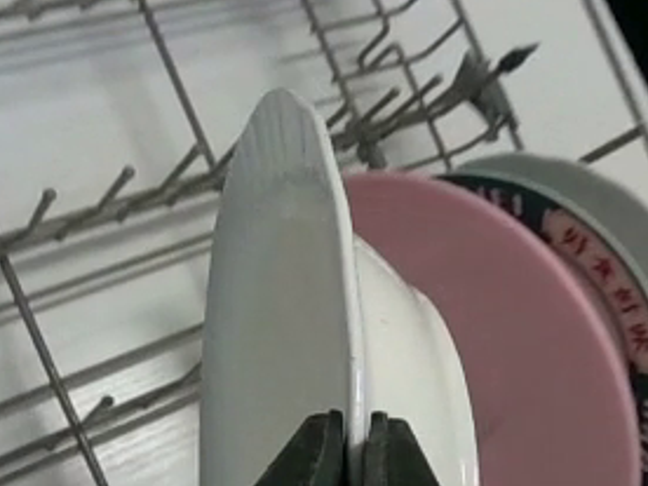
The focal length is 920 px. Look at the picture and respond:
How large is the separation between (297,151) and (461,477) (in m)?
0.08

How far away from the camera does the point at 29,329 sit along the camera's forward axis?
421mm

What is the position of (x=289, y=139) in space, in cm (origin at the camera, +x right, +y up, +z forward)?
(-0.7, 2.2, 20.0)

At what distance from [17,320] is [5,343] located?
0.01 meters

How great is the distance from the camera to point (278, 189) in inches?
8.22

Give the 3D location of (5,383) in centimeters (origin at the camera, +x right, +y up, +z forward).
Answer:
(-14.1, -6.4, 41.8)

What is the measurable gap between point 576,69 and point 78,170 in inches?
13.80

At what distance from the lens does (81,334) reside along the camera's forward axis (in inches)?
17.34

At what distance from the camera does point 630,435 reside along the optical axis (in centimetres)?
29.8

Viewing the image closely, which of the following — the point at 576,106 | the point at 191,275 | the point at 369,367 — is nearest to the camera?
the point at 369,367

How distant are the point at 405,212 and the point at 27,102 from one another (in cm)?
21.2

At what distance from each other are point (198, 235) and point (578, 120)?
28.5cm

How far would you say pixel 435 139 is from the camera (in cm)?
53.0

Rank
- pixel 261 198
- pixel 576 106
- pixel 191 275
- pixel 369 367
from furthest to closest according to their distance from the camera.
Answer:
pixel 576 106 → pixel 191 275 → pixel 261 198 → pixel 369 367

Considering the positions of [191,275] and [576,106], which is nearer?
[191,275]

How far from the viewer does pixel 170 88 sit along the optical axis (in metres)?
0.49

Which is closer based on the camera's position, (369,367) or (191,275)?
(369,367)

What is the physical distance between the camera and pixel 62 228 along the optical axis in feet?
1.40

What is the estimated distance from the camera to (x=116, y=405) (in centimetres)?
43.9

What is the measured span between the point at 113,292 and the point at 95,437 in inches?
2.77

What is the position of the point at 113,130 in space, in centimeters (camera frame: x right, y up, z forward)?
(-10.3, 5.5, 47.3)

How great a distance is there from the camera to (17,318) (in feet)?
1.41

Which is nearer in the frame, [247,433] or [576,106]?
[247,433]
